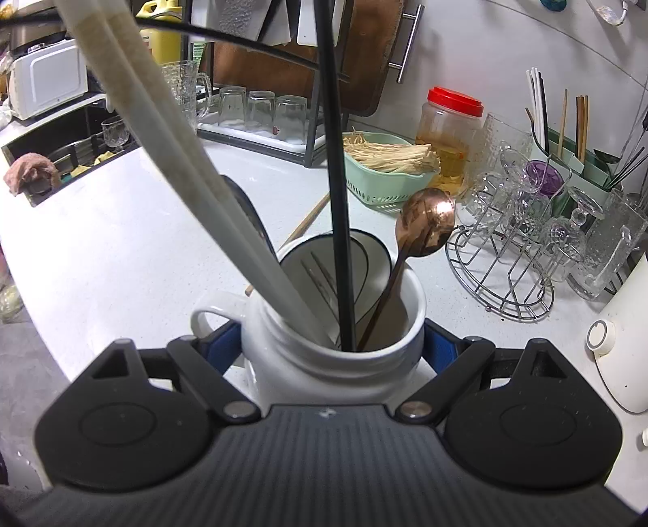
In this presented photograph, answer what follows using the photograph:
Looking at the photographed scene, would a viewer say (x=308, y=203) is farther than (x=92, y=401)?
Yes

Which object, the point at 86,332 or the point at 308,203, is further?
the point at 308,203

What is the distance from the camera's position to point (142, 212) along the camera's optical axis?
0.328 m

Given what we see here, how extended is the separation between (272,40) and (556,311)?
0.568 meters

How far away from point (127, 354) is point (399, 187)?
355 millimetres

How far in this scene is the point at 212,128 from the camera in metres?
0.507

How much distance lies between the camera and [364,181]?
1.196 feet

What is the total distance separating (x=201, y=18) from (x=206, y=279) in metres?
0.458

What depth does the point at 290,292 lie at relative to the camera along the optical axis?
3.38 inches

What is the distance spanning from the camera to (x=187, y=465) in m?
0.037

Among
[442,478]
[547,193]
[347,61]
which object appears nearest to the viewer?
[442,478]

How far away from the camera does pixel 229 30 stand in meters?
0.389

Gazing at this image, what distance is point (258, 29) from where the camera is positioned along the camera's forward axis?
0.372 m

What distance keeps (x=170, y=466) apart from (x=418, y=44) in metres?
0.579

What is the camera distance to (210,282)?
26.6cm

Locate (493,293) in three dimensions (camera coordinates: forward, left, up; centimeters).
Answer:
(29.2, -18.1, -4.8)

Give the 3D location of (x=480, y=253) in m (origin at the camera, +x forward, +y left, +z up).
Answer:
(0.358, -0.199, -0.005)
